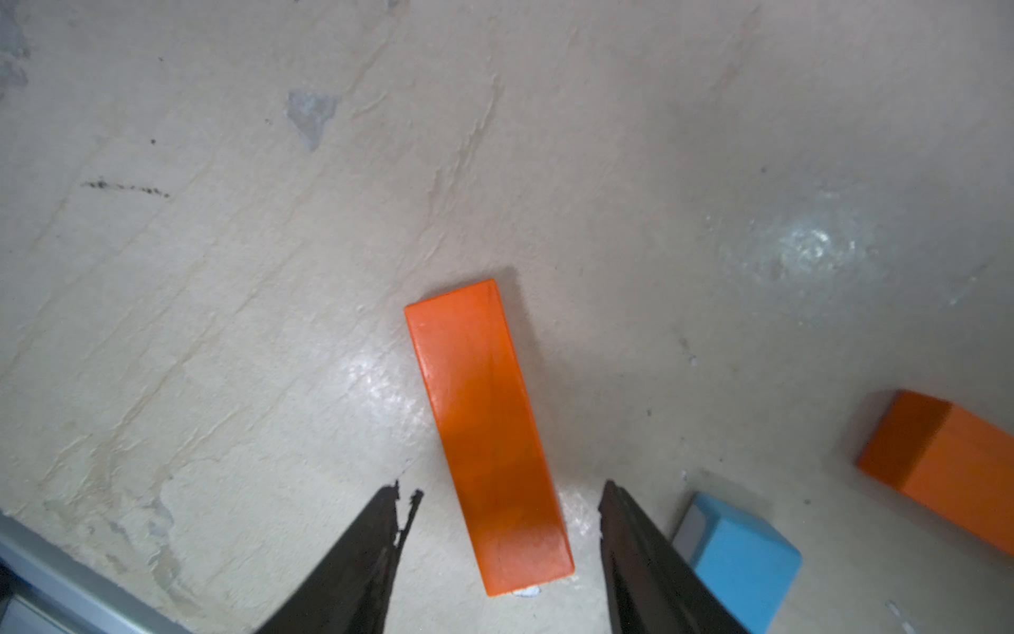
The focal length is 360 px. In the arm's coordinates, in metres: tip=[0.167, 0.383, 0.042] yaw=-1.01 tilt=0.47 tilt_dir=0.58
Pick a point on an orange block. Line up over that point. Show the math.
Orange block: pixel (459, 331)
Where the gripper would land: (503, 498)
Offset right in the image ≈ -0.013 m
Offset up in the image ≈ 0.046 m
Image right, in the arm's axes = (cos(yaw), sin(yaw)) = (cos(-1.01), sin(-1.01)) = (0.532, -0.847)
Image up, in the arm's axes = (-sin(yaw), cos(yaw)) = (0.847, 0.532)
Move = offset right × image right + offset up × image up = -0.013 × (0.532, -0.847) + 0.046 × (0.847, 0.532) = (0.032, 0.035) m
Goal = tip + move = (0.167, 0.383) + (0.032, 0.035) = (0.199, 0.418) m
Distance to move = √(0.032² + 0.035²) = 0.047 m
Lined up already (within 0.02 m)? 0.047 ≥ 0.02, so no
